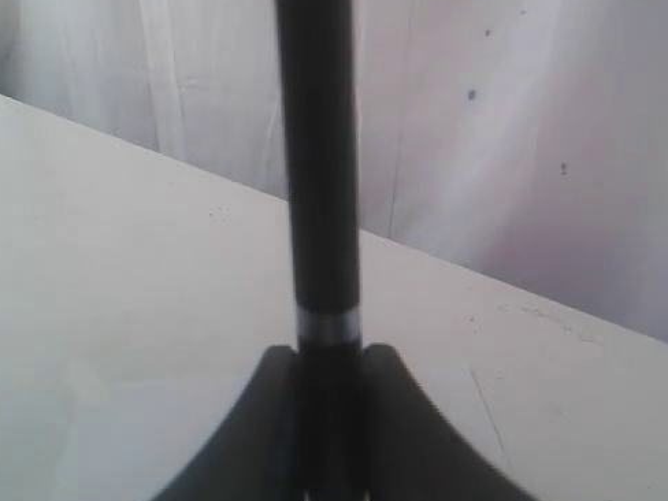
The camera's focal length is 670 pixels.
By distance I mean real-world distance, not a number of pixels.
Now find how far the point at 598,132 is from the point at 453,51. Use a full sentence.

The vector from the point at 453,51 to the point at 598,132 has a length of 6.3 in.

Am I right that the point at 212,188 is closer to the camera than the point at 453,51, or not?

No

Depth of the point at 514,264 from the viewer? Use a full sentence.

The point at 514,264 appears at a camera distance of 28.2 in.

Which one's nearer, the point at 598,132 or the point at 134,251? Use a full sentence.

When the point at 598,132 and the point at 134,251 are compared by distance to the camera, the closer is the point at 598,132.

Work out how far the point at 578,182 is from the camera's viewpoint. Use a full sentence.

The point at 578,182 has a depth from the camera of 25.3 in.

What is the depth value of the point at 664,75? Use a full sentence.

The picture puts the point at 664,75 at a depth of 22.0 in.

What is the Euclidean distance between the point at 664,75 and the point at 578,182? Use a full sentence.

From the point at 664,75 to the point at 578,182 it is 4.8 in.

